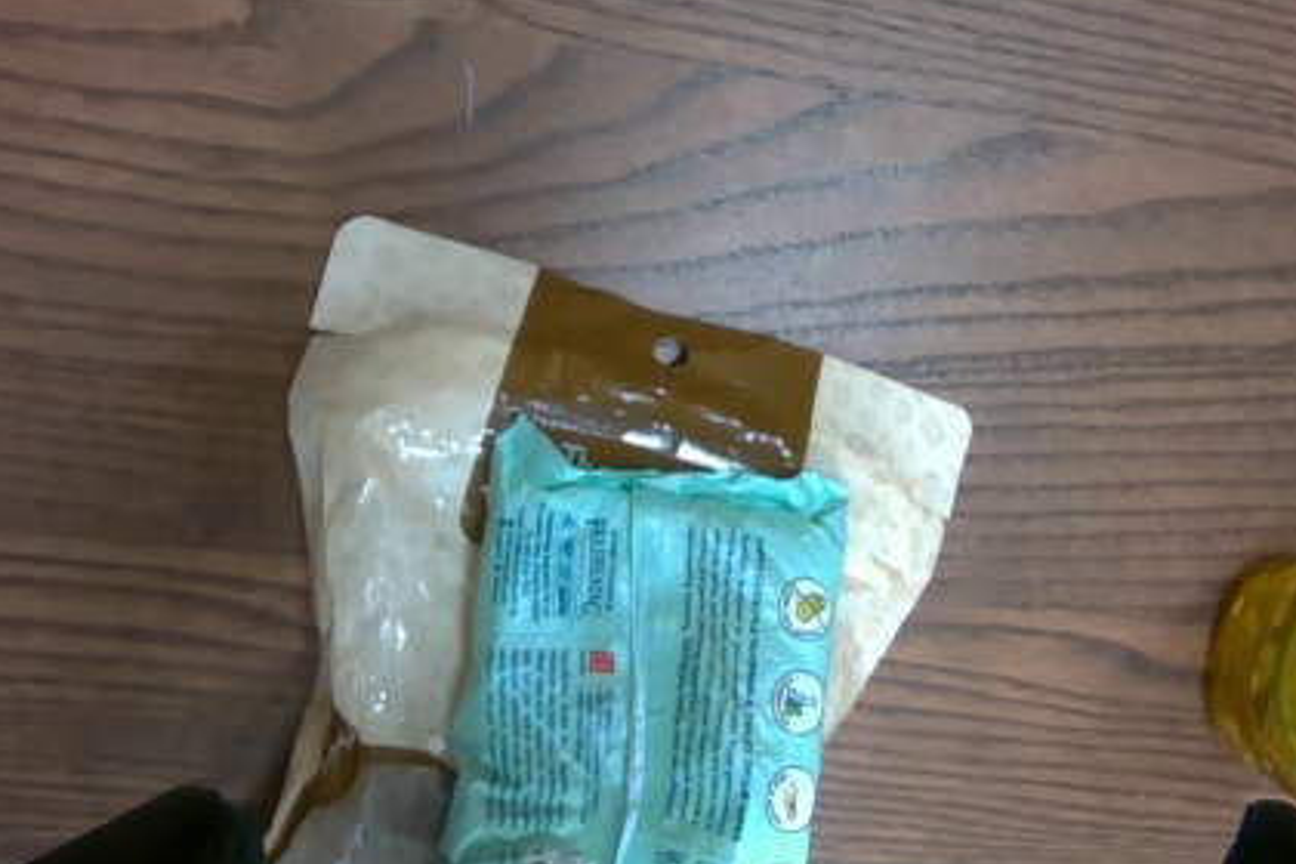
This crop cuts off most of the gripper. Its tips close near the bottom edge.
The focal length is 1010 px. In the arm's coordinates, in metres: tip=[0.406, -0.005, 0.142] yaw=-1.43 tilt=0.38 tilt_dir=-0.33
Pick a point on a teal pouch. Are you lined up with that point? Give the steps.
Teal pouch: pixel (652, 618)
Where the gripper would land: (628, 597)
Gap right in the image: about 0.004 m
Gap up in the image: about -0.005 m
Image right, in the arm's axes = (cos(yaw), sin(yaw)) = (cos(-1.43), sin(-1.43)) = (0.140, -0.990)
Image up, in the arm's axes = (-sin(yaw), cos(yaw)) = (0.990, 0.140)
Move = gap right * image right + gap up * image up = 0.004 * (0.140, -0.990) + (-0.005) * (0.990, 0.140) = (-0.004, -0.005) m
New position = tip + move = (0.406, -0.005) + (-0.004, -0.005) = (0.402, -0.010) m
Length of the move = sqrt((-0.004)^2 + (-0.005)^2) = 0.006 m
Lined up (within 0.02 m)? 0.006 < 0.02, so yes
